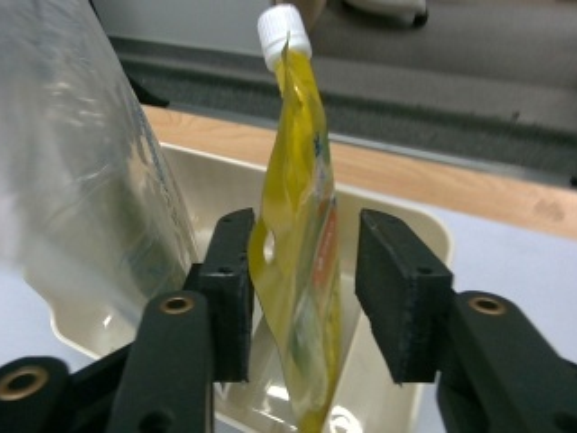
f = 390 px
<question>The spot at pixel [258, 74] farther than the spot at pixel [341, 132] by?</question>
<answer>0.2 meters</answer>
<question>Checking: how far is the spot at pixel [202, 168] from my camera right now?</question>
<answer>0.3 meters</answer>
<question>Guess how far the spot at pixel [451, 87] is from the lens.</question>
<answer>1.4 meters</answer>
